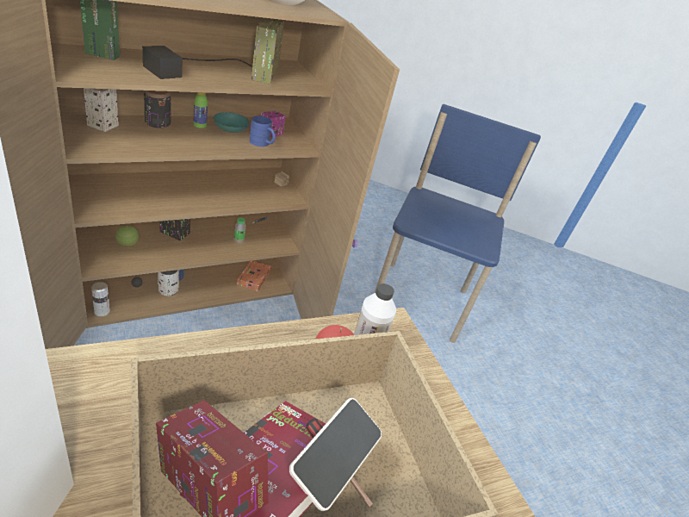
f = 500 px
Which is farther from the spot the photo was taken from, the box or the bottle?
the bottle
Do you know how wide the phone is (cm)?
about 6.8 cm
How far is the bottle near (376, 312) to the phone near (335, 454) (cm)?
about 28.3 cm
